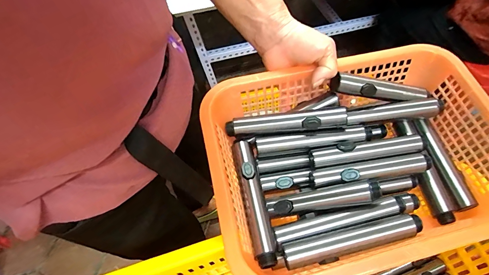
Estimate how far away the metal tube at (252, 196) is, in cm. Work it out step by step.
Endpoints: (243, 140), (269, 267)
Actual size ≈ 14.6 cm
Size in the image = √((269 - 243)² + (267 - 140)²) = 130 px
Focal length ≈ 280 px
Distance = focal length × actual size / size in the image = 280 × 14.6 / 130 = 31.4 cm
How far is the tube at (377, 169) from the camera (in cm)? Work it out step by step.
Endpoints: (310, 180), (430, 161)
Actual size ≈ 14.9 cm
Size in the image = √((430 - 310)² + (180 - 161)²) = 121 px
Distance = focal length × actual size / size in the image = 280 × 14.9 / 121 = 34.5 cm
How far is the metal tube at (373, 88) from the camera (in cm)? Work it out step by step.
Endpoints: (332, 78), (430, 97)
Actual size ≈ 13.2 cm
Size in the image = √((430 - 332)² + (97 - 78)²) = 100 px
Distance = focal length × actual size / size in the image = 280 × 13.2 / 100 = 37.0 cm
